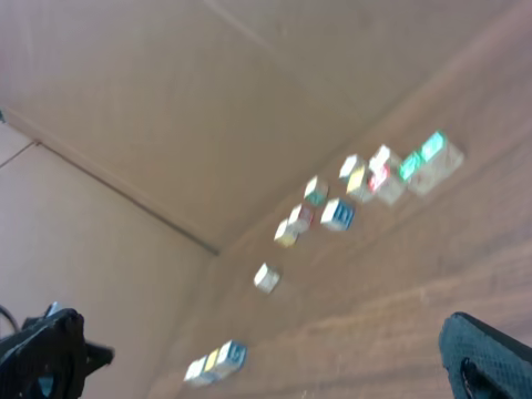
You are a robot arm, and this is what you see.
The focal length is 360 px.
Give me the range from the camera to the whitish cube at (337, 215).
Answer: approx. 503 mm
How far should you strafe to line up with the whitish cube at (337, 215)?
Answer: 89 mm right
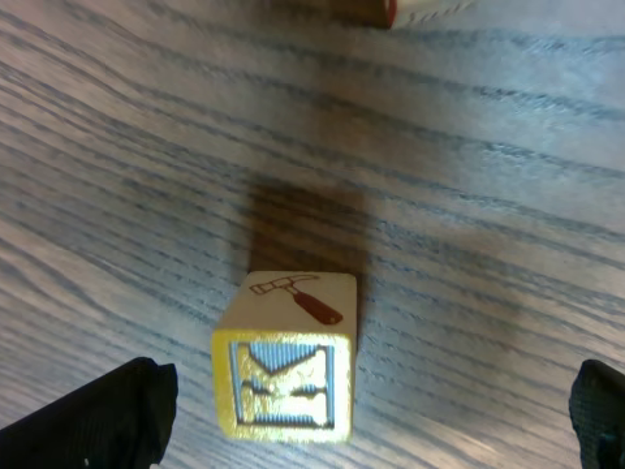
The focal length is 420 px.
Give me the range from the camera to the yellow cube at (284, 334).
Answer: approx. 88 mm
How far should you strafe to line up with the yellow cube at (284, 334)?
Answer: 14 mm left
